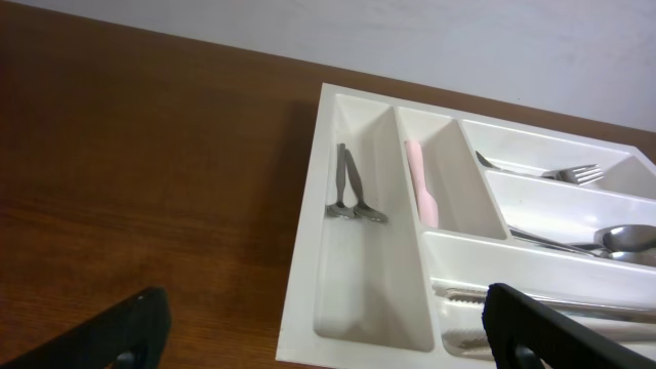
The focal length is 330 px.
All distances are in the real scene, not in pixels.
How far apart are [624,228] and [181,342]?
18.14 inches

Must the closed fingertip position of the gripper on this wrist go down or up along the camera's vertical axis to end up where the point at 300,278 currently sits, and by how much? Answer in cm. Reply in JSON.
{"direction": "down", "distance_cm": 2.4}

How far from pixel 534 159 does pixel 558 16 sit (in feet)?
0.850

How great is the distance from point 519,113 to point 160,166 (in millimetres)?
585

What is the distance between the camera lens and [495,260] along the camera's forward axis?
27.3 centimetres

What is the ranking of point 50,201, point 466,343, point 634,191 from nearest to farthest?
point 466,343
point 50,201
point 634,191

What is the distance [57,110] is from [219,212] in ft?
0.786

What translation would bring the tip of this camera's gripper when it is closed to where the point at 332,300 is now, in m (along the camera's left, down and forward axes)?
(-0.003, 0.055, 0.159)

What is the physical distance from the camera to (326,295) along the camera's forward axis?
257 millimetres

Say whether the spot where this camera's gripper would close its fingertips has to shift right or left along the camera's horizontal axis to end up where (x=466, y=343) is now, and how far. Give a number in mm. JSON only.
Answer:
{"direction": "right", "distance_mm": 105}

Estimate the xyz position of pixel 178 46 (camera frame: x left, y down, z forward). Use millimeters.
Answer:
(244, -225, 537)

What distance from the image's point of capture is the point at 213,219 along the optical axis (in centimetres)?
29.1

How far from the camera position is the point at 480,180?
0.334 m

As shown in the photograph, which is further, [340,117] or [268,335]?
[340,117]

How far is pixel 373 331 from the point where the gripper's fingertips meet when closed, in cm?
16.8

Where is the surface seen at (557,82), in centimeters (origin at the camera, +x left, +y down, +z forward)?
(-40.9, -18.5, 59.2)

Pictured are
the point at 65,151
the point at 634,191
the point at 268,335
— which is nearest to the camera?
the point at 268,335

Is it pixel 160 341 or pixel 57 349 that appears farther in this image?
pixel 160 341

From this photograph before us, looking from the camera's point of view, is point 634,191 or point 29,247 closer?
point 29,247

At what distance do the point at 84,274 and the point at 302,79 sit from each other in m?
0.400

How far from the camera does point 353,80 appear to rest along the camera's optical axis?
0.564 metres

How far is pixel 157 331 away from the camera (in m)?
0.089

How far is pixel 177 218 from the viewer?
285mm

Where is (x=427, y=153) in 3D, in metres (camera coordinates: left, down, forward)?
(-0.128, -0.042, 0.432)

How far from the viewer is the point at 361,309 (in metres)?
0.254

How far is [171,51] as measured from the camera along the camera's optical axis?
0.520 meters

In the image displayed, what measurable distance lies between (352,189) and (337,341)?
192 mm
